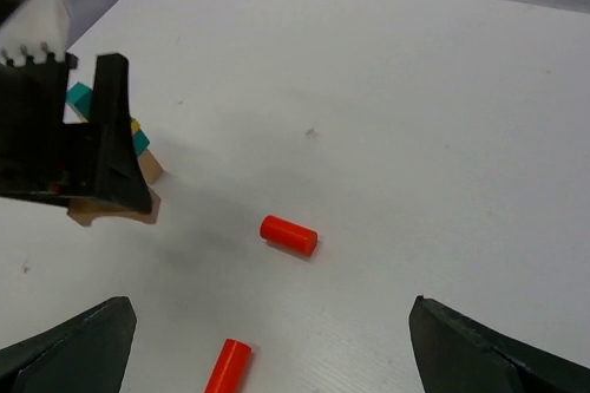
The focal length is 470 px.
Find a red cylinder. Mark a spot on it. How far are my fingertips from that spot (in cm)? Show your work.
Where the fingertips would meet: pixel (268, 307), depth ~ 14.9 cm
Red cylinder: pixel (276, 229), depth ~ 42.7 cm
Forward = object depth - fingertip depth = 42.7 - 14.9 = 27.8 cm
Right of the fingertips ~ 0.7 cm
Down from the fingertips ~ -3.3 cm
Distance = sqrt(forward**2 + right**2 + down**2) = sqrt(27.8**2 + 0.7**2 + (-3.3)**2) = 28.0 cm
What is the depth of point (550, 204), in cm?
38.8
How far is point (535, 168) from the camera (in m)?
0.409
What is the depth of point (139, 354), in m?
0.429
